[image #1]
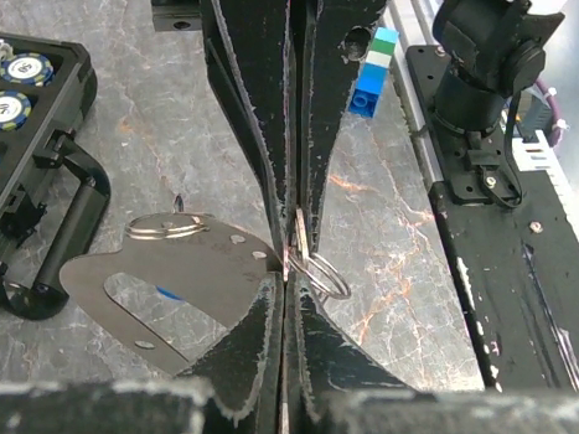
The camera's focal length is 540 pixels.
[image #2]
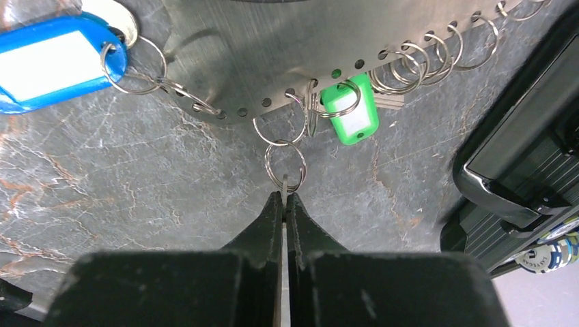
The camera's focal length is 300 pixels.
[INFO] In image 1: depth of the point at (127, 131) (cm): 49
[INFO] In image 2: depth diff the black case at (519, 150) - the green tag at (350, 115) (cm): 4
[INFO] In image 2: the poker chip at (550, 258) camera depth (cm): 25
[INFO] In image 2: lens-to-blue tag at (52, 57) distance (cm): 9
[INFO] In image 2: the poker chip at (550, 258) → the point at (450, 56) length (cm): 23
